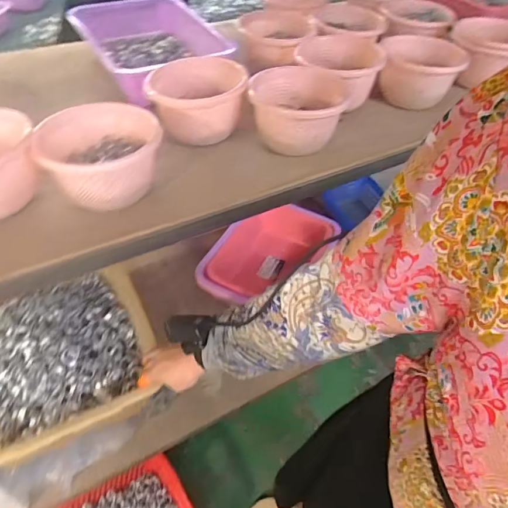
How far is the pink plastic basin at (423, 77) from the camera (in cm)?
77.2
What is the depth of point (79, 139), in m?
0.491
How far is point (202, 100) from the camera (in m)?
0.593
